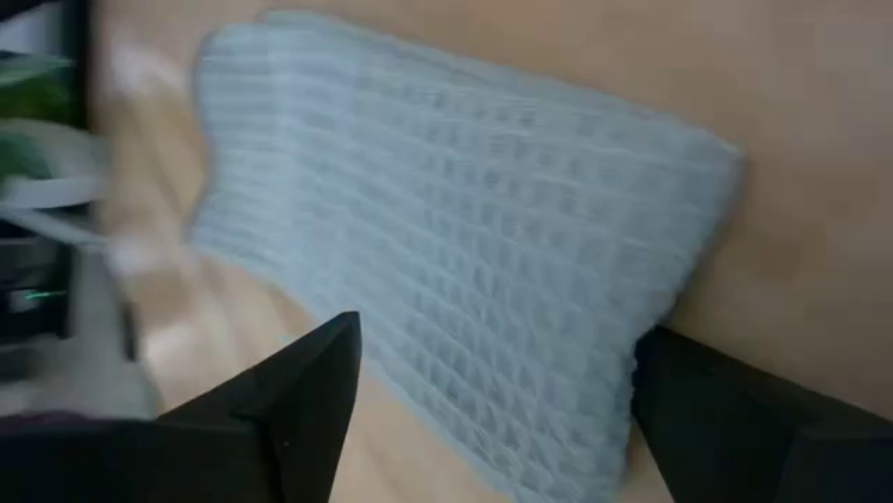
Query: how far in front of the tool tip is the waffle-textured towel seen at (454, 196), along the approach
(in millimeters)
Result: 21
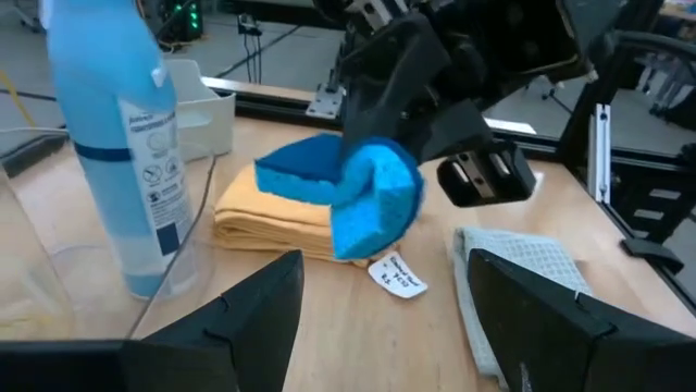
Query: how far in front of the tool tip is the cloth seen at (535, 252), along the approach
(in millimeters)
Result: 201
